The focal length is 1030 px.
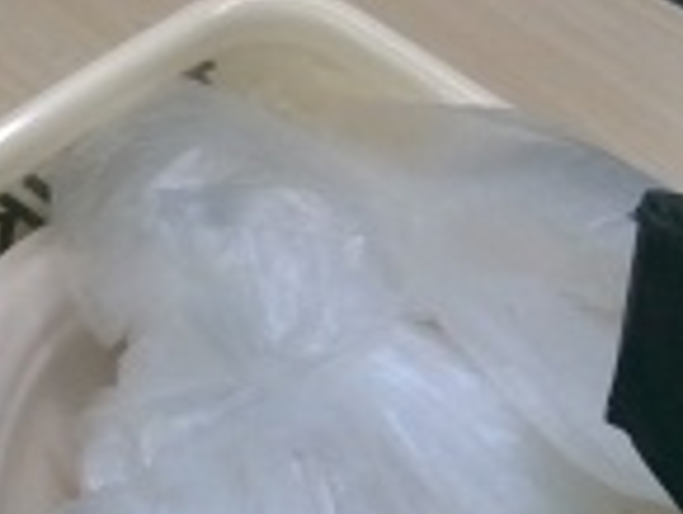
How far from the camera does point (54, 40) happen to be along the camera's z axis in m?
0.41

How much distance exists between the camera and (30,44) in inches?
15.97

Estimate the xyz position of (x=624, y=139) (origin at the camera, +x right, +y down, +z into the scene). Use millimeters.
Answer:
(103, -44, 393)

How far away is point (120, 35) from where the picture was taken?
0.41m

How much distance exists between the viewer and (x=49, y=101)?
193 mm

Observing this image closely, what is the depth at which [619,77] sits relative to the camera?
41.1cm

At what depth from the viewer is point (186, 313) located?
0.17 metres

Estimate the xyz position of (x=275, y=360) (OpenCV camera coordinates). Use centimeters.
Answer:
(-1.1, 1.6, 16.5)

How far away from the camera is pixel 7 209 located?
0.648ft

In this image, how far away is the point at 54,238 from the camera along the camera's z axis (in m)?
0.19

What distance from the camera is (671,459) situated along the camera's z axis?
3.83 inches
